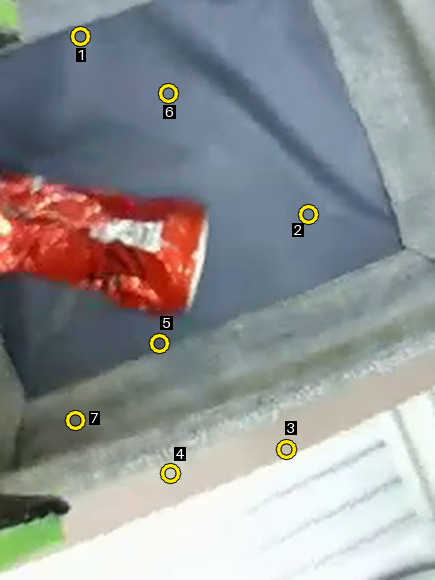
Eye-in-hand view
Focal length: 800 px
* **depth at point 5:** 38.0 centimetres
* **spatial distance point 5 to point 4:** 6.7 centimetres
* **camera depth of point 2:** 38.8 centimetres
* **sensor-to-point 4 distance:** 39.3 centimetres
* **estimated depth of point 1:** 37.0 centimetres
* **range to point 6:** 37.8 centimetres
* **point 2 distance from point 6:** 9.1 centimetres
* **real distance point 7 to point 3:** 10.8 centimetres
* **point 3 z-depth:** 40.1 centimetres
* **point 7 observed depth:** 37.2 centimetres
